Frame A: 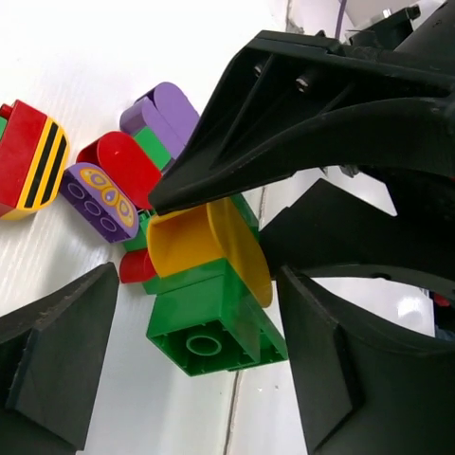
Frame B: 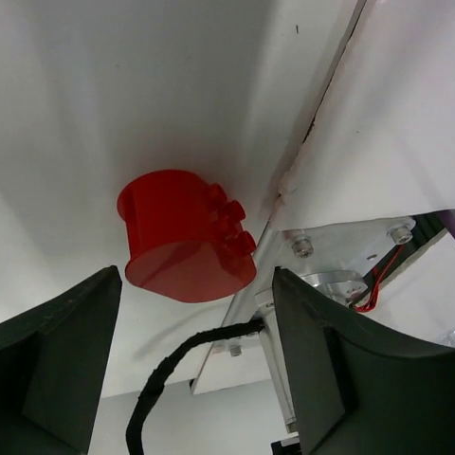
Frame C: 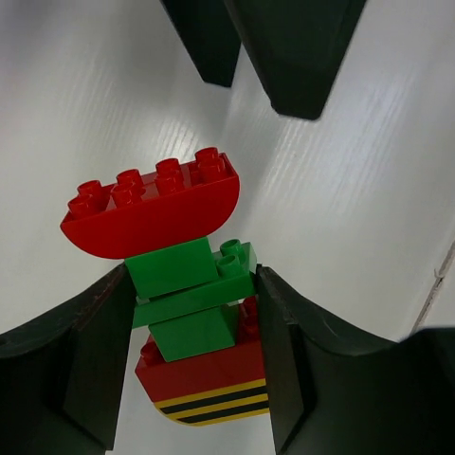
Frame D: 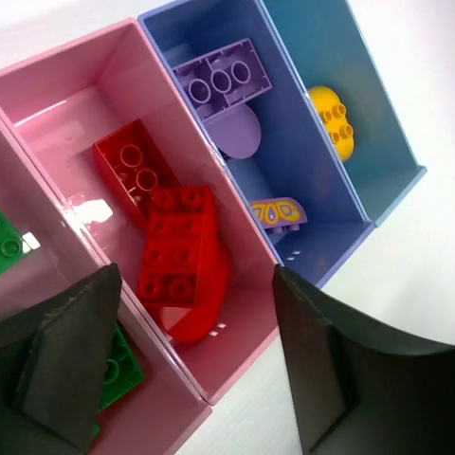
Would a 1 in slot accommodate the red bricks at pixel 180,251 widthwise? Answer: No
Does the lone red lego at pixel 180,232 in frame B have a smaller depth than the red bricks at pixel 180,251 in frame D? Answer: Yes
